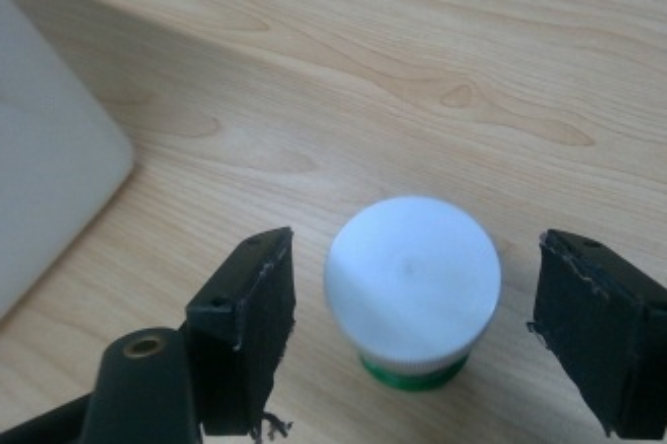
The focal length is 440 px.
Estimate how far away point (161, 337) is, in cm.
7.0
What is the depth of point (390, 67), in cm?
20.2
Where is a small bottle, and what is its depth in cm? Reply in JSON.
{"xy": [410, 288], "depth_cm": 9.8}
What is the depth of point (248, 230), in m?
0.171
